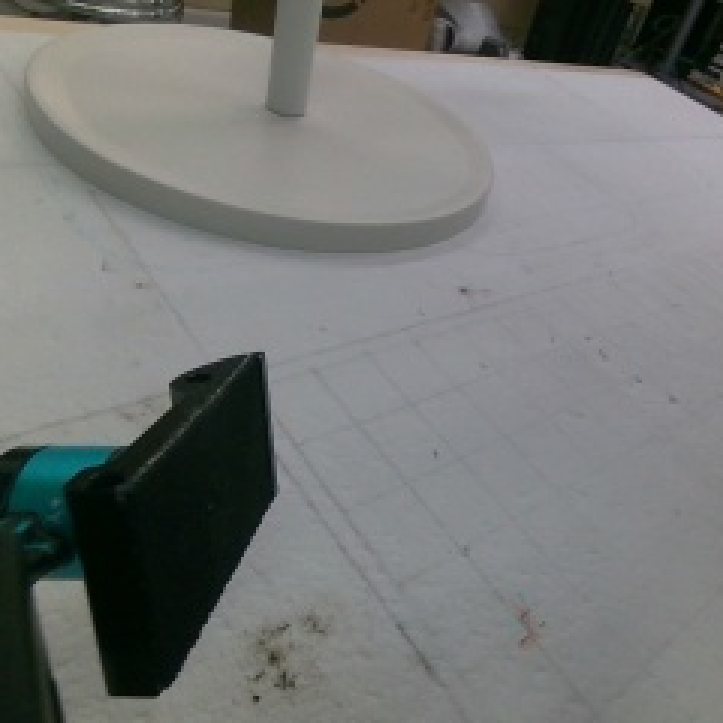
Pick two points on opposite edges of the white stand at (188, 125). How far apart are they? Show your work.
True size ≈ 20.5 cm
Edges: (34, 125), (462, 125)
Size in pixels = 462 − 34 = 428 px
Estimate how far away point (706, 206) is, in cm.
42.3
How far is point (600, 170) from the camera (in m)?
0.414
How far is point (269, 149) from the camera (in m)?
0.278
